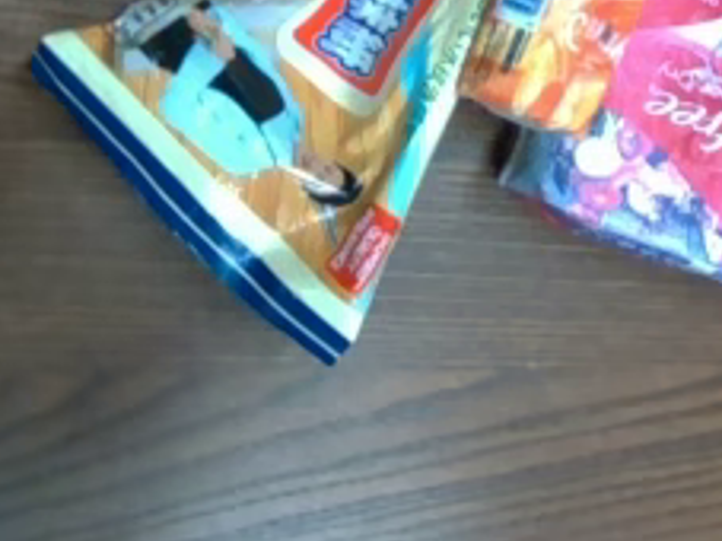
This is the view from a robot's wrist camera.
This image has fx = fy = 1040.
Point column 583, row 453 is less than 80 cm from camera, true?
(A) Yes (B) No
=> (A)
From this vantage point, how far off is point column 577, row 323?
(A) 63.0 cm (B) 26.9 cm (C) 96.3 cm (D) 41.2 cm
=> (D)
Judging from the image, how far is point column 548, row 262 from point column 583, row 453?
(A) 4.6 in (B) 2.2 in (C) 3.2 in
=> (C)
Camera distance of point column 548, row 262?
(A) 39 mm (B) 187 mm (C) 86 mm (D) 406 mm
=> (D)
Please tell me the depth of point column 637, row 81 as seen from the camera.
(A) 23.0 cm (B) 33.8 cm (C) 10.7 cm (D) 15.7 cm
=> (B)
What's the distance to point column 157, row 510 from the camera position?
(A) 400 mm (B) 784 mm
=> (A)
